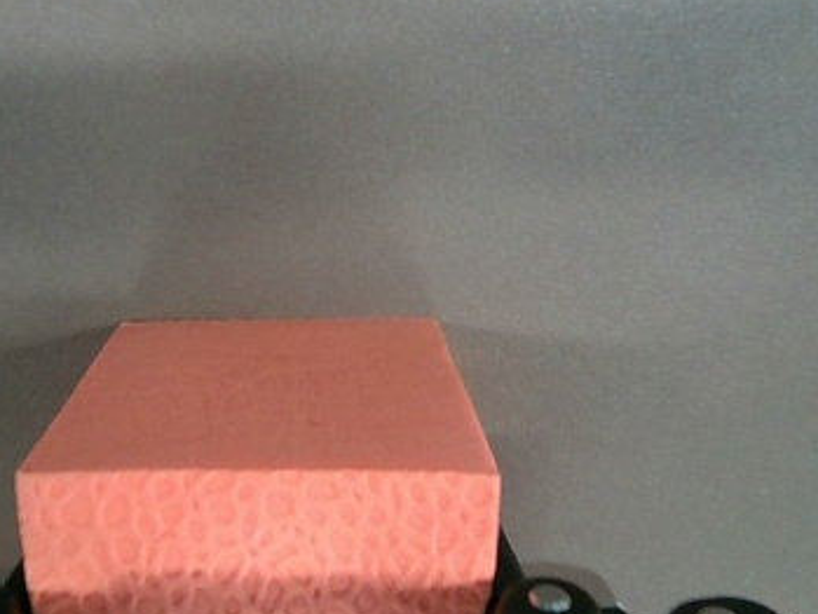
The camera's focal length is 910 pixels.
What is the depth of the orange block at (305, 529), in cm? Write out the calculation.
Actual span ≈ 6.1 cm
Edges: (22, 529), (495, 529)
Span in the image = 495 - 22 = 473 px
Depth = focal length · actual span / span in the image = 910 · 6.1 / 473 = 11.7 cm
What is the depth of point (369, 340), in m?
0.16
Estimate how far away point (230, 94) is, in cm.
15.9
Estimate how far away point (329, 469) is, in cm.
11.5
